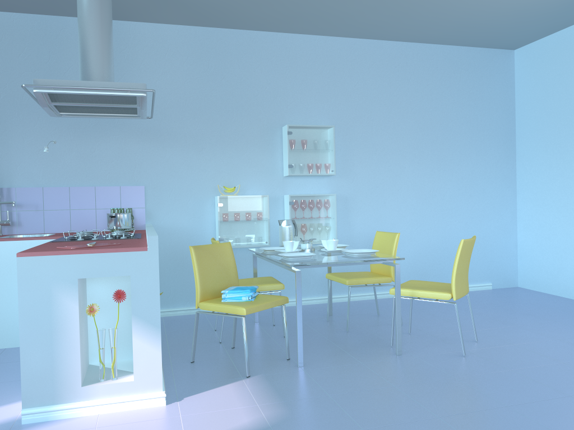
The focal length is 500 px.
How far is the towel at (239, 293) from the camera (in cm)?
297.3
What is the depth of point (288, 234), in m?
3.866
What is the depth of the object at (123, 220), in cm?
397.1
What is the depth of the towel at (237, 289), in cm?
297.6
